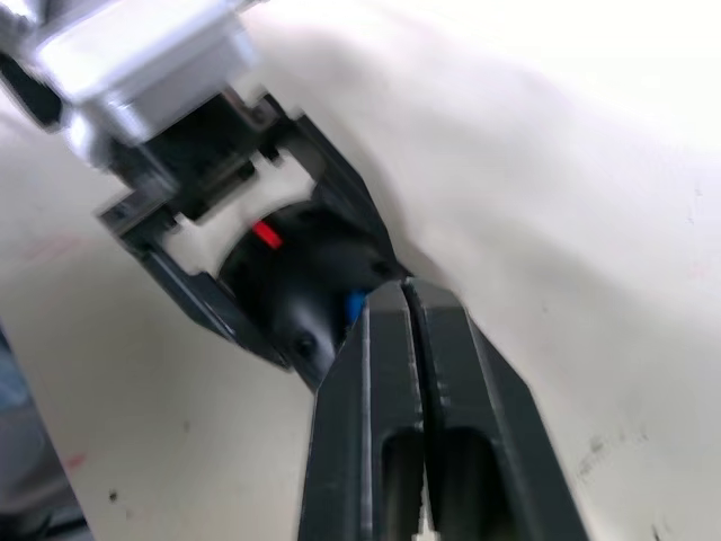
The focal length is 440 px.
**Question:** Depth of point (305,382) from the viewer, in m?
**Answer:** Approx. 0.169m.

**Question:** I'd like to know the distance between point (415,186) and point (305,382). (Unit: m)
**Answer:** Approx. 0.102m.

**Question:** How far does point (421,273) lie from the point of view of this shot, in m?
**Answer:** Approx. 0.189m.

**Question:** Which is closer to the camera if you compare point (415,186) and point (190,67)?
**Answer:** Point (190,67).

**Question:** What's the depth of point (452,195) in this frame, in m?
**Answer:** Approx. 0.203m.

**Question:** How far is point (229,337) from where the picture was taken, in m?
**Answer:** Approx. 0.162m.

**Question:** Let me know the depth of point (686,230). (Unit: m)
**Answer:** Approx. 0.176m.

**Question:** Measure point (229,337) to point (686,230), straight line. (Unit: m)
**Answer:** Approx. 0.185m.

